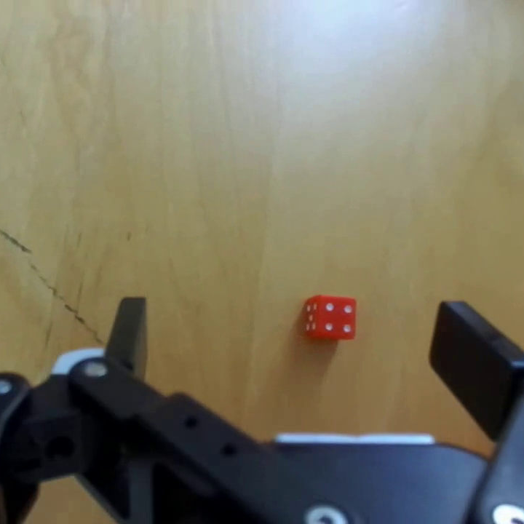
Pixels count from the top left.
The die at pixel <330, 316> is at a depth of 20.1cm.
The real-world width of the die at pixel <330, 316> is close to 1.9cm.
